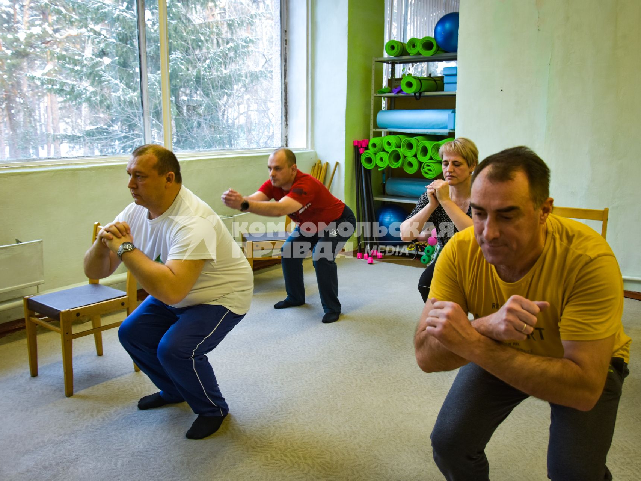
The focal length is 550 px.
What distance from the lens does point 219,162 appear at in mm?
4699

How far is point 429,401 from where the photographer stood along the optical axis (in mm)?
2642

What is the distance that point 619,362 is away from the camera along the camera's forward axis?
159cm

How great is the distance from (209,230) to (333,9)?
3.97 meters

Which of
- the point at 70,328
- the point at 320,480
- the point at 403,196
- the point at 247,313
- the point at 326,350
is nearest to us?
the point at 320,480

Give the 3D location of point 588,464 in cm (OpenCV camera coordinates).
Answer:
(70, 59, 146)

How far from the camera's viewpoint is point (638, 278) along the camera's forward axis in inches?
172

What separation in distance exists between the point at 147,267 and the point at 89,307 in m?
0.81

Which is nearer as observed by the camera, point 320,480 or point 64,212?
point 320,480

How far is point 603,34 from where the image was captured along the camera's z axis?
416 centimetres

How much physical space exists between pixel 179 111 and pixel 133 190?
99.0 inches

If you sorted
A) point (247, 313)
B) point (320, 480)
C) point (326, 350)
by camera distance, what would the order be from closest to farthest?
point (320, 480) → point (326, 350) → point (247, 313)

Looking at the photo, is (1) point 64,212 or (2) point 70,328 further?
(1) point 64,212

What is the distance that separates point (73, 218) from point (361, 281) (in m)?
2.35

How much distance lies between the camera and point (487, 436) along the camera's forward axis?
1.62 metres

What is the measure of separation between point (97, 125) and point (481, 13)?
3180 millimetres

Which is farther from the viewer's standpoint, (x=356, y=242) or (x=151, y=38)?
(x=356, y=242)

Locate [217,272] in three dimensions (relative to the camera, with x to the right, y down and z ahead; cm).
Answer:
(-44, 14, 233)

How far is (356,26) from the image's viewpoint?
5.53 meters

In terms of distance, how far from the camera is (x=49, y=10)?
352 centimetres

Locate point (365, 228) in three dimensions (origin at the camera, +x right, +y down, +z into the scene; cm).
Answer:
(48, -13, 585)

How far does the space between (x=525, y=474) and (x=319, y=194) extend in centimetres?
218

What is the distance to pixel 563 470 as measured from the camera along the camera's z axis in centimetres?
148
